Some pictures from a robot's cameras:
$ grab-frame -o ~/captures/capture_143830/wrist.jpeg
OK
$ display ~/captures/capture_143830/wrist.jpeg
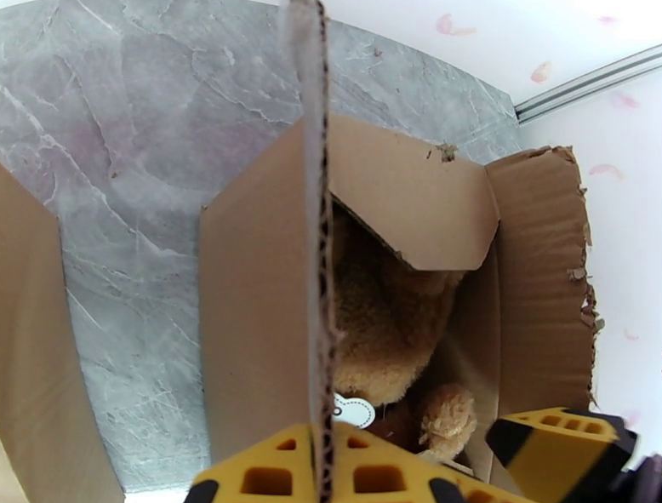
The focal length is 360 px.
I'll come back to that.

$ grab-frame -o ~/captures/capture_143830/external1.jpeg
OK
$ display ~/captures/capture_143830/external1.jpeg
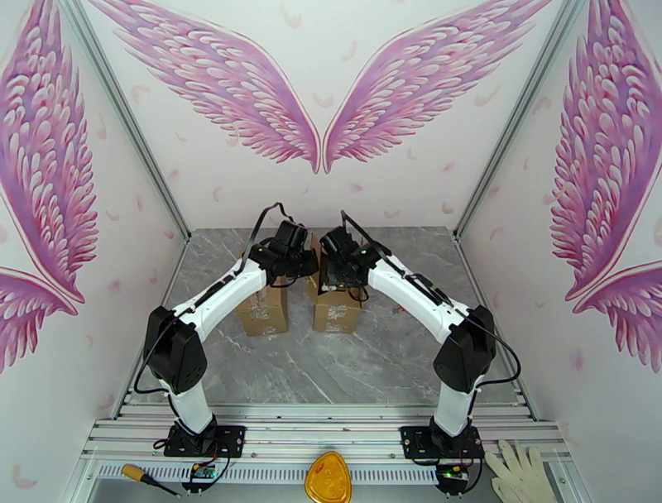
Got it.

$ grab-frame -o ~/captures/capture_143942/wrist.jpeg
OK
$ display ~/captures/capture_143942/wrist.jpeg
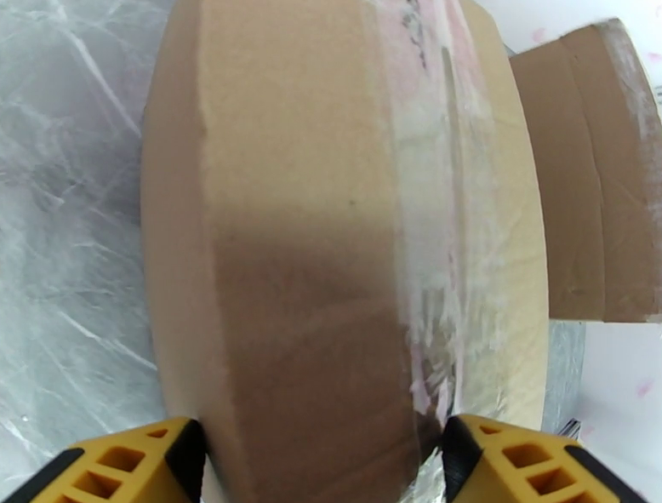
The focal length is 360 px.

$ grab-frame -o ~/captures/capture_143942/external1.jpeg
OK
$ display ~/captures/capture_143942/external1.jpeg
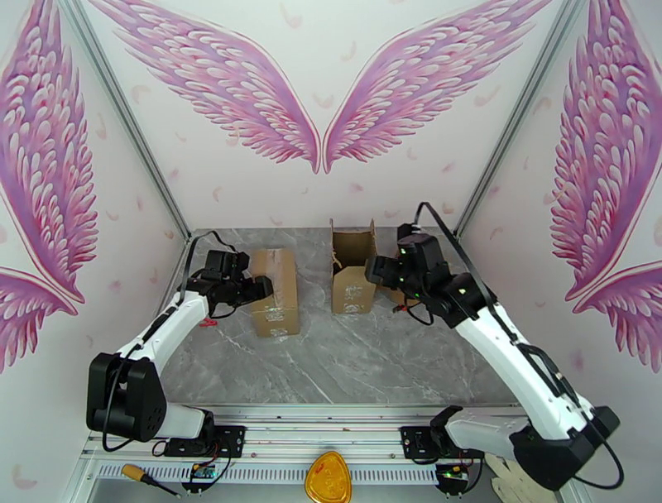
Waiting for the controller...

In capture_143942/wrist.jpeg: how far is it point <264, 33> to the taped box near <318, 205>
Somewhere around 1.7 inches.
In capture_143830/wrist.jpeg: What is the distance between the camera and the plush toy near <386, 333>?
It's about 7.5 inches away.
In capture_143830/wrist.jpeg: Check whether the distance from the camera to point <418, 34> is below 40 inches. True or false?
True
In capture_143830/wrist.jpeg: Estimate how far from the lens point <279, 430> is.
Estimated at 5.1 inches.
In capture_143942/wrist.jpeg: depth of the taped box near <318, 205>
3.0 inches, roughly.
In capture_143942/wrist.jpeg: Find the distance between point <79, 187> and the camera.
About 6.8 inches.
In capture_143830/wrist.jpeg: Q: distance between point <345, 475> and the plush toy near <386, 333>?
That's roughly 5.2 inches.
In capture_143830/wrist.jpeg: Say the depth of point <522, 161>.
7.3 inches or so.
